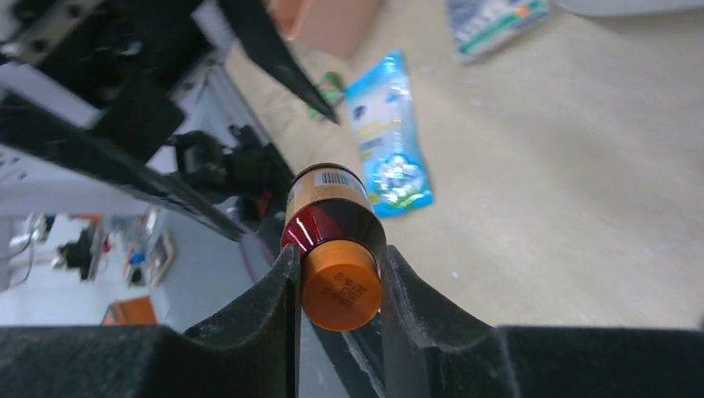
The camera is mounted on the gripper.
the spot at pixel column 145, row 108 depth from viewpoint: 21.6cm
the spot at pixel column 17, row 82 vs the spot at pixel column 322, row 10 nearer camera: The spot at pixel column 17, row 82
the spot at pixel column 543, row 285 depth (from camera): 32.9cm
deeper of the spot at pixel column 170, row 112 and the spot at pixel column 229, row 276: The spot at pixel column 229, row 276
